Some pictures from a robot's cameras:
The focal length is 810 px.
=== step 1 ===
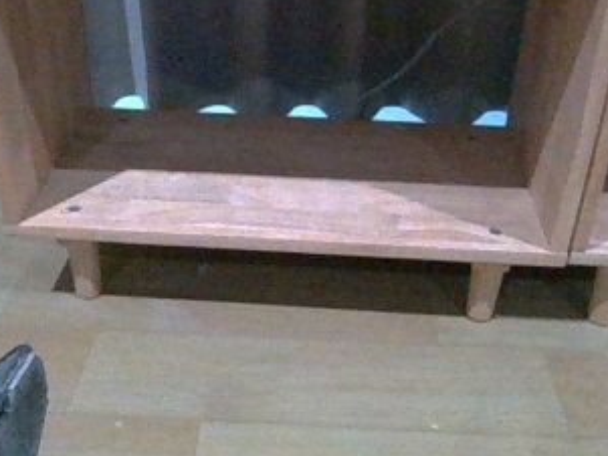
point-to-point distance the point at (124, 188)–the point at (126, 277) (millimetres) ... 109
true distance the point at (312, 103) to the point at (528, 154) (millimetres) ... 310
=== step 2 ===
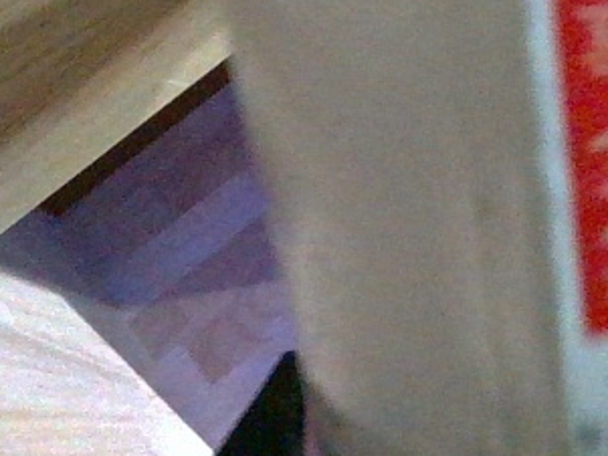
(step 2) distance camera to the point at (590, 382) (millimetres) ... 70
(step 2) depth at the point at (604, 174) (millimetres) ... 70
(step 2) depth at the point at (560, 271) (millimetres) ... 71
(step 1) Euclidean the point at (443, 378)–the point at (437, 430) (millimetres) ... 68
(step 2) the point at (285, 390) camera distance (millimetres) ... 89
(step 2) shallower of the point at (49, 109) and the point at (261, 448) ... point at (261, 448)
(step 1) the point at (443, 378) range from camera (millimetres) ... 835
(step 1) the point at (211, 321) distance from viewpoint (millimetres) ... 888
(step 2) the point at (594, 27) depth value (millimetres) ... 69
